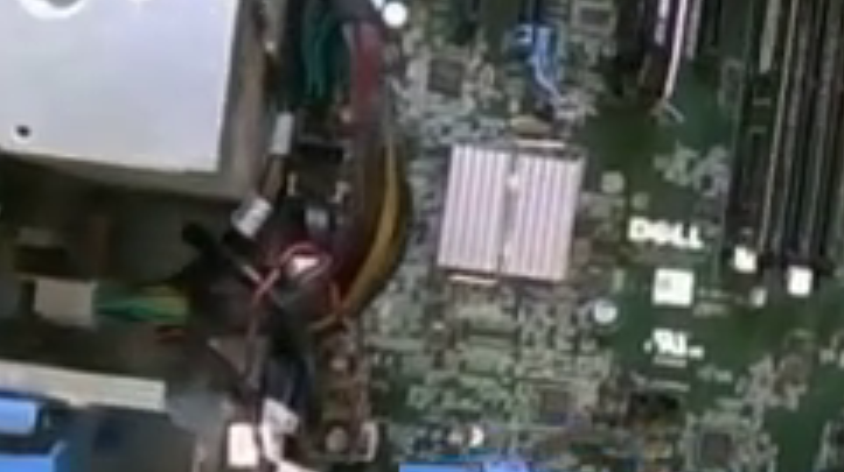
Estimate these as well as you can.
[request] Width across the square silver chip, please. In centimetres, please. Reply in plain English.
[reply] To fit around the square silver chip, the fingers should spread 4.4 cm.
